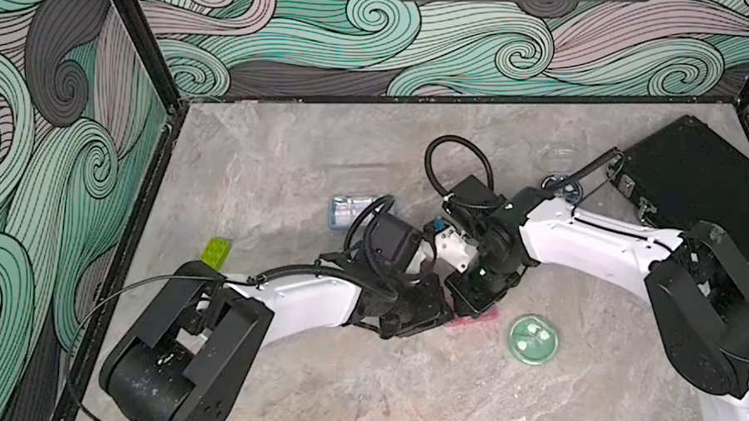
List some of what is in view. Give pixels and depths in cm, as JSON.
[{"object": "green round pillbox", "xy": [534, 340], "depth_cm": 89.9}]
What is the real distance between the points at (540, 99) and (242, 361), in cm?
90.3
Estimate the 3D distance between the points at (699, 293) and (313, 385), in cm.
57.6
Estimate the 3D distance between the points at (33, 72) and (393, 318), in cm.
61.5
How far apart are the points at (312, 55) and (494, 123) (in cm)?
39.6
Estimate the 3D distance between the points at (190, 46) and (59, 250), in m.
0.46
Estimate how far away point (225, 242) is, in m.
1.00
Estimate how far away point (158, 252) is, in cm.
101.1
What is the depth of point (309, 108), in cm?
123.6
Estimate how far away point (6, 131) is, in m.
0.81
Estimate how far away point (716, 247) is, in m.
0.54
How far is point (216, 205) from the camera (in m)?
1.07
